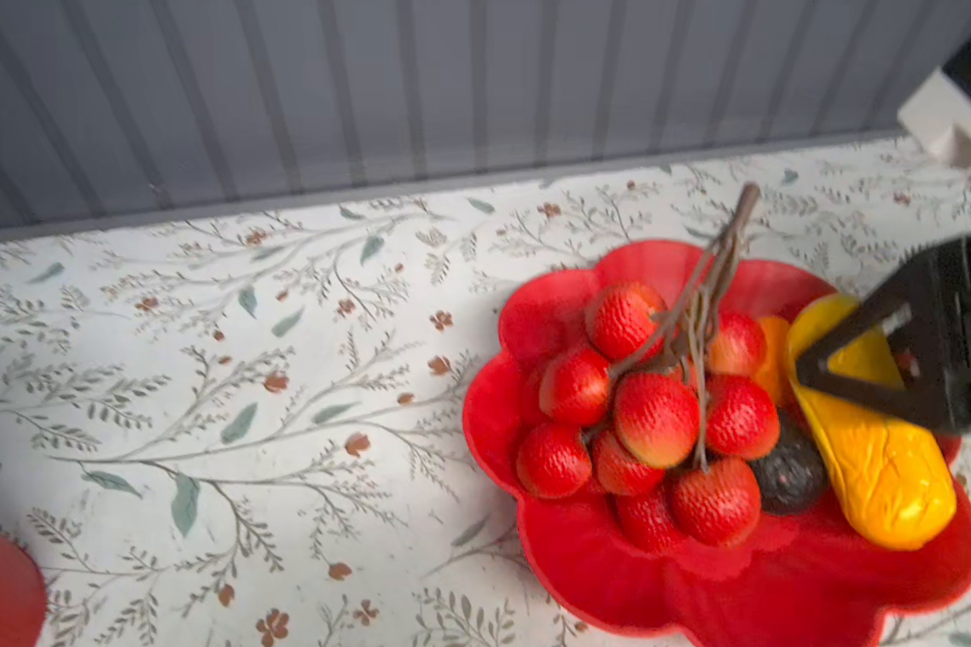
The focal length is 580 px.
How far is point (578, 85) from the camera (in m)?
0.499
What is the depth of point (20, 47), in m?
0.406
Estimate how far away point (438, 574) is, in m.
0.300
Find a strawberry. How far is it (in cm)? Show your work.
Position in the image: (715, 505)
Edge pixels: (676, 520), (758, 492)
Apparent size = sqrt((758 - 676)**2 + (520 - 492)**2) = 87 px
True size ~ 3.7 cm
Depth = focal length * true size / apparent size = 580 * 3.7 / 87 = 24.7 cm
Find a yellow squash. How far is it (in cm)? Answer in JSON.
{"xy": [889, 465], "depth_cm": 26.3}
